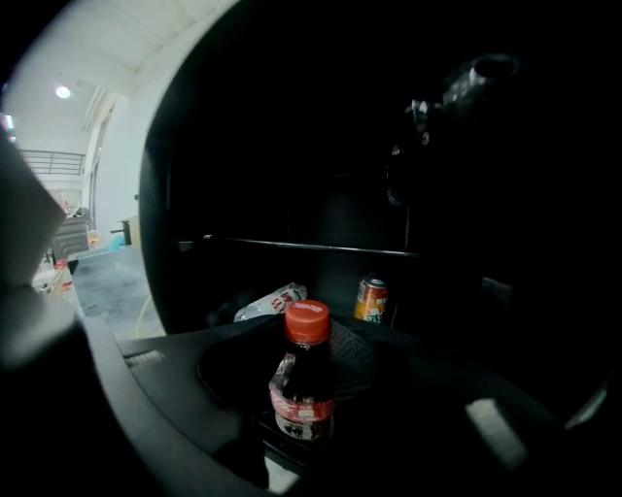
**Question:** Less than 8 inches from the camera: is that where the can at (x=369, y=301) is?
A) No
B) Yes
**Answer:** A)

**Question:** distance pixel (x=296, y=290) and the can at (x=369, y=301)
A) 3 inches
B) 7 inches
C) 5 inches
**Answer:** B)

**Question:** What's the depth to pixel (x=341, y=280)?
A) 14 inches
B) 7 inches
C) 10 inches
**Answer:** A)

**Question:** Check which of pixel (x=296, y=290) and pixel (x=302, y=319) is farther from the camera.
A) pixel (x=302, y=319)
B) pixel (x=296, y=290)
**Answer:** B)

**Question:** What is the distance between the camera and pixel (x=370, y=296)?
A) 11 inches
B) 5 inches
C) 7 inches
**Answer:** A)

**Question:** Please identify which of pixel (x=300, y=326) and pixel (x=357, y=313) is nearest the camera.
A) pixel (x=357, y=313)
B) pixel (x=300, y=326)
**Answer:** B)

